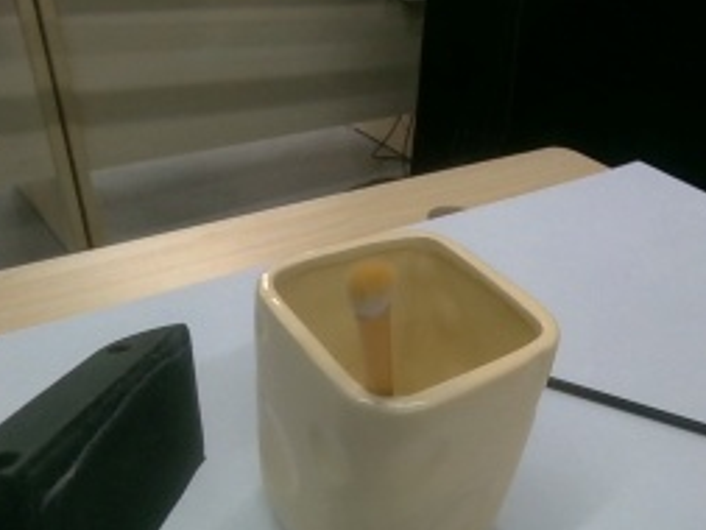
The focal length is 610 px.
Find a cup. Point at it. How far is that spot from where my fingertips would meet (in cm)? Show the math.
Where the fingertips would meet: at (471, 346), depth ≈ 11.4 cm
Cup: at (400, 419), depth ≈ 16.2 cm
Forward = object depth − fingertip depth = 16.2 − 11.4 = 4.8 cm
Right of the fingertips ≈ -1.5 cm
Down from the fingertips ≈ 2.3 cm
Distance = √(forward² + right² + down²) = √(4.8² + (-1.5)² + 2.3²) = 5.5 cm
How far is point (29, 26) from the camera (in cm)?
110.3
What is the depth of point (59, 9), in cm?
112.9
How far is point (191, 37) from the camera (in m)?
1.314
